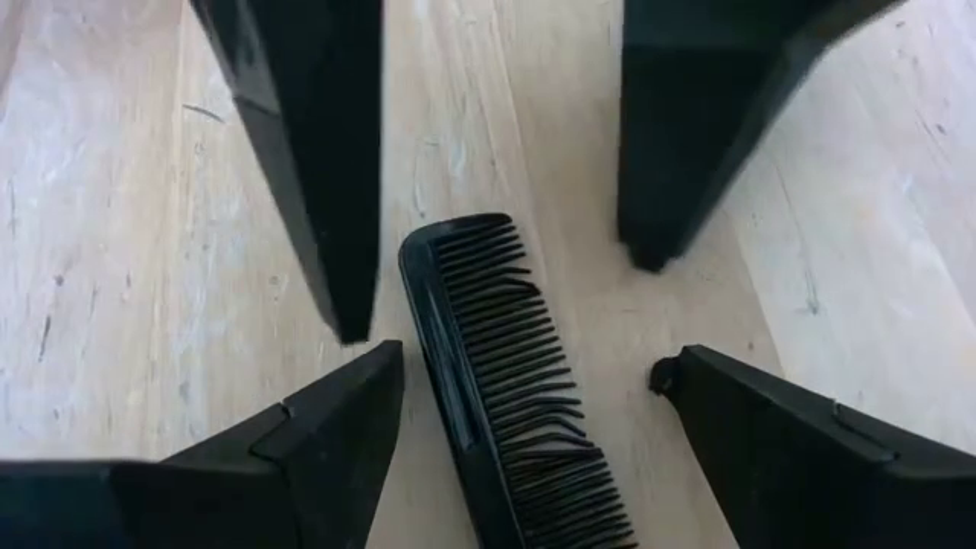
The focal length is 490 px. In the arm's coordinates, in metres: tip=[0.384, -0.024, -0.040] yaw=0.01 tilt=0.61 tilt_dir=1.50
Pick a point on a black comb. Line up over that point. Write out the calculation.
Black comb: at (504, 380)
Going straight down, the gripper lands at: (537, 361)
Gap right in the image ~ -0.008 m
Gap up in the image ~ -0.004 m
Image right, in the arm's axes = (cos(yaw), sin(yaw)) = (cos(0.01), sin(0.01)) = (1.000, 0.010)
Image up, in the arm's axes = (-sin(yaw), cos(yaw)) = (-0.010, 1.000)
Move = gap right * image right + gap up * image up = -0.008 * (1.000, 0.010) + (-0.004) * (-0.010, 1.000) = (-0.008, -0.004) m
Goal = tip + move = (0.384, -0.024) + (-0.008, -0.004) = (0.376, -0.028) m
Length of the move = sqrt((-0.008)**2 + (-0.004)**2) = 0.009 m
Lined up before the move (within 0.02 m)? 0.009 < 0.02, so yes
